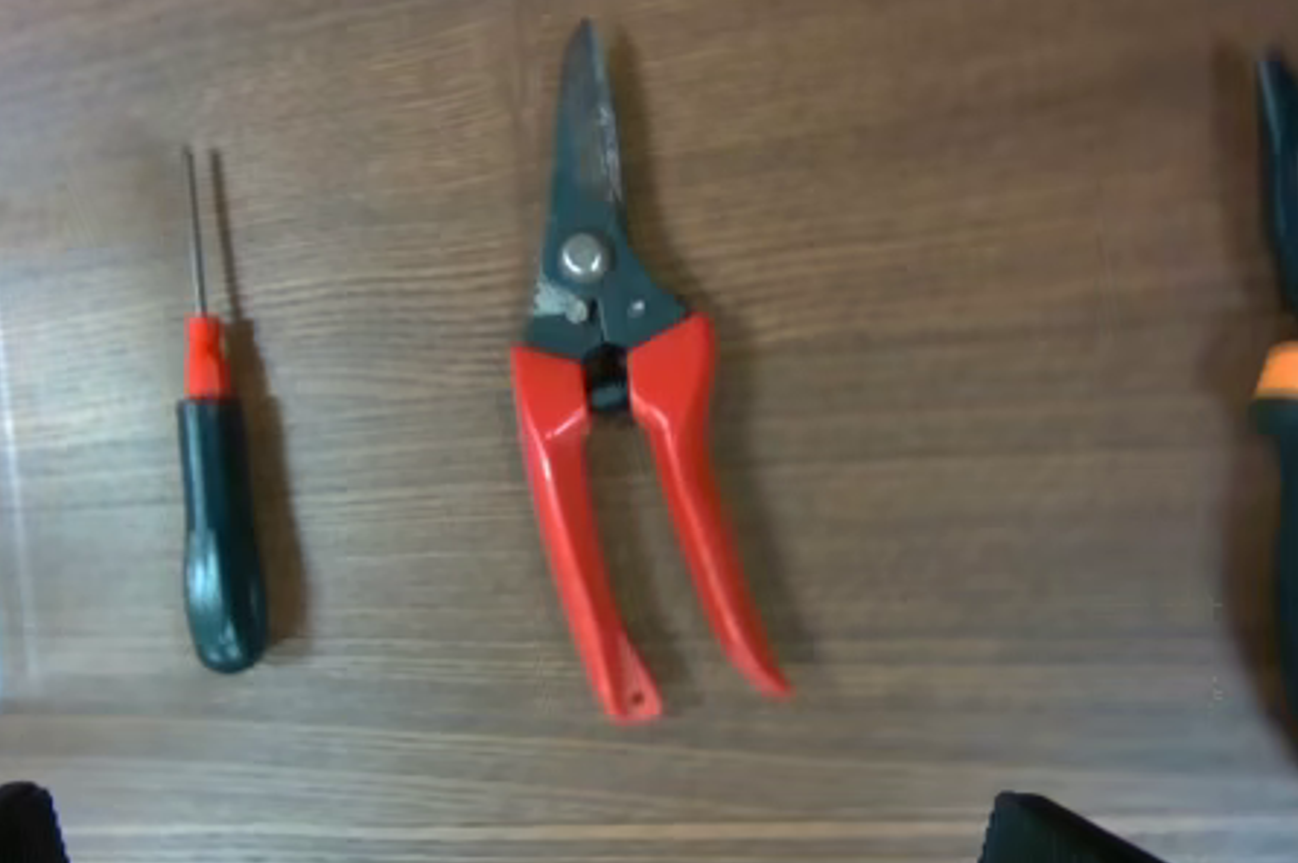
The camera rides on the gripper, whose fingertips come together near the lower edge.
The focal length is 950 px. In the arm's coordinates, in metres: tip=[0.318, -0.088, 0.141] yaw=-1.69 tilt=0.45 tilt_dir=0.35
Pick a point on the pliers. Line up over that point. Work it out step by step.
Pliers: pixel (613, 351)
Going straight down, the gripper lands at: (654, 605)
Gap right in the image ~ -0.010 m
Gap up in the image ~ 0.065 m
Image right, in the arm's axes = (cos(yaw), sin(yaw)) = (cos(-1.69), sin(-1.69)) = (-0.119, -0.993)
Image up, in the arm's axes = (-sin(yaw), cos(yaw)) = (0.993, -0.119)
Move = gap right * image right + gap up * image up = -0.010 * (-0.119, -0.993) + 0.065 * (0.993, -0.119) = (0.066, 0.002) m
Target = tip + move = (0.318, -0.088) + (0.066, 0.002) = (0.384, -0.086) m
Length of the move = sqrt(0.066**2 + 0.002**2) = 0.066 m
Lined up before the move (within 0.02 m)? 0.066 >= 0.02, so no
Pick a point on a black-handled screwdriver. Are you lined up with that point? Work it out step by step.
Black-handled screwdriver: pixel (226, 593)
Going straight down, the gripper lands at: (654, 605)
Gap right in the image ~ -0.114 m
Gap up in the image ~ 0.001 m
Image right, in the arm's axes = (cos(yaw), sin(yaw)) = (cos(-1.69), sin(-1.69)) = (-0.119, -0.993)
Image up, in the arm's axes = (-sin(yaw), cos(yaw)) = (0.993, -0.119)
Move = gap right * image right + gap up * image up = -0.114 * (-0.119, -0.993) + 0.001 * (0.993, -0.119) = (0.015, 0.113) m
Target = tip + move = (0.318, -0.088) + (0.015, 0.113) = (0.333, 0.025) m
Length of the move = sqrt(0.015**2 + 0.113**2) = 0.114 m
Lined up (within 0.02 m)? 0.114 >= 0.02, so no
